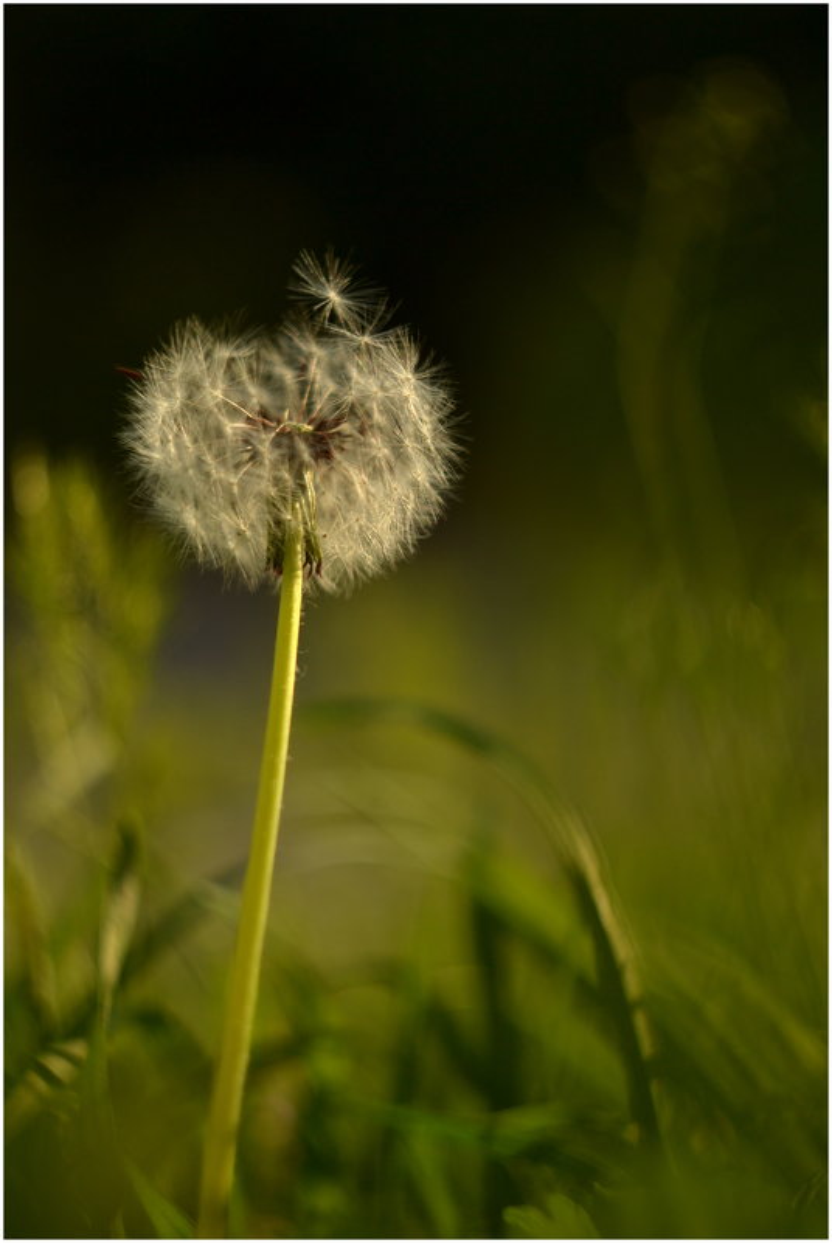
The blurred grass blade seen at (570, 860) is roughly 0.006 m across.
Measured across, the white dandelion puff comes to 0.046 m.
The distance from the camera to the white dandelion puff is 0.247 m.
